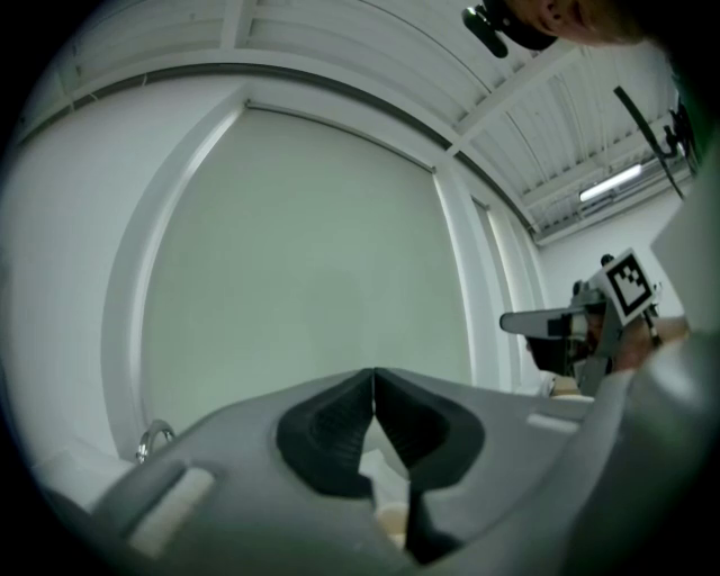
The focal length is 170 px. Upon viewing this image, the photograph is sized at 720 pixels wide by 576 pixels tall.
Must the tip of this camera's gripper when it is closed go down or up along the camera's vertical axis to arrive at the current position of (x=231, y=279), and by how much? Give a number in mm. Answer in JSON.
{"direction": "up", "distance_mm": 75}

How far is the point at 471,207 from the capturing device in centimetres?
123.3

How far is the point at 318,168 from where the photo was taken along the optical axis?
31.81 inches

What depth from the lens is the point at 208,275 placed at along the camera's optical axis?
465 mm

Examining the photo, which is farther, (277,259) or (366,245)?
(366,245)

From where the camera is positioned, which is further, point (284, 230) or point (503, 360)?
point (503, 360)

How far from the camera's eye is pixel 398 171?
1150mm

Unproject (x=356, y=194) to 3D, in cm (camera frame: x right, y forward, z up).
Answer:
(-4.2, 86.7, 50.7)

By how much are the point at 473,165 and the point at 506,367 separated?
2107mm

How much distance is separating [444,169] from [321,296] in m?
1.627

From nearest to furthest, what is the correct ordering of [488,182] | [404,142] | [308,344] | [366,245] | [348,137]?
[308,344], [366,245], [348,137], [404,142], [488,182]

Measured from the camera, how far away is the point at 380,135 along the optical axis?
1.137 meters

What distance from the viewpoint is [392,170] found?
111.0 centimetres

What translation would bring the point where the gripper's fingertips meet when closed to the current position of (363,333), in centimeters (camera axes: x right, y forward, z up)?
(-0.7, 55.0, -13.6)

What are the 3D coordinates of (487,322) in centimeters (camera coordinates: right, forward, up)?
(77.7, 91.5, -22.9)

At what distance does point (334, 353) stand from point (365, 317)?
187 mm

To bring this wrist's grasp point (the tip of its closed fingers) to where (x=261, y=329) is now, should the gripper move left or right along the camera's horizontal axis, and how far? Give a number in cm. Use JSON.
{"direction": "left", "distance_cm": 34.6}

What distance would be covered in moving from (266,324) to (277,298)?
0.097 m

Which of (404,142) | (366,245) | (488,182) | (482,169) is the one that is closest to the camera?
(366,245)

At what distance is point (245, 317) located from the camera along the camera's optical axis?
19.32 inches

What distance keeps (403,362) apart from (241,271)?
0.740 metres

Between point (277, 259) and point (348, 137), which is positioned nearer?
point (277, 259)

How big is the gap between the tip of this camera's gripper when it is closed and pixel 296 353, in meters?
0.514

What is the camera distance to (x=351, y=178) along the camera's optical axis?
89.2cm

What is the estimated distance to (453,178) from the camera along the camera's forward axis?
4.125 ft

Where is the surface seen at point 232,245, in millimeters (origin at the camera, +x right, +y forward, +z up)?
(-484, 526, 148)

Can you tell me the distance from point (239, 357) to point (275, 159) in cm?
92.7
